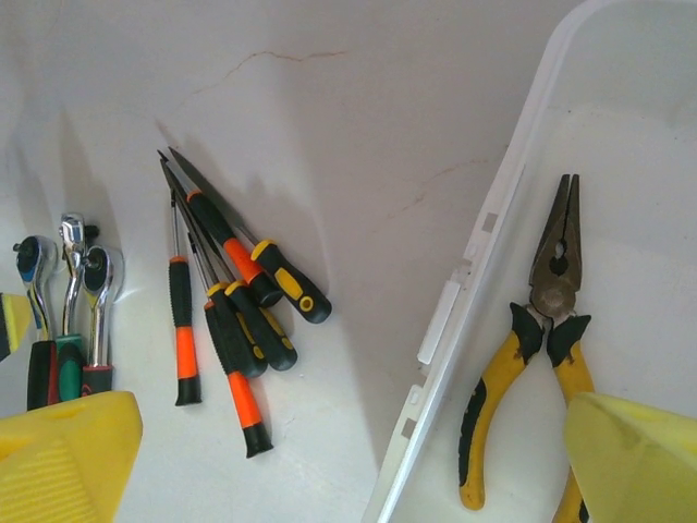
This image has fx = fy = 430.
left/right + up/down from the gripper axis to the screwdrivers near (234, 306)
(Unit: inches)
Left 2.8 inches, down 2.7 inches
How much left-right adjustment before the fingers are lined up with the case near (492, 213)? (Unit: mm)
Right 51 millimetres
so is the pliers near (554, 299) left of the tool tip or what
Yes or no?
No
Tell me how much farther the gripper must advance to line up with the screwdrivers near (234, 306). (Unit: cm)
Around 14.8 centimetres
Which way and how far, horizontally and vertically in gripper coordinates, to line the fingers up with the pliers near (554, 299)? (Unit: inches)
Right 3.7 inches, down 1.3 inches
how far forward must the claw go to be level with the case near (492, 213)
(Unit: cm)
Around 7.8 centimetres
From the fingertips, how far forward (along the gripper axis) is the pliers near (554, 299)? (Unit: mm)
Around 100 millimetres
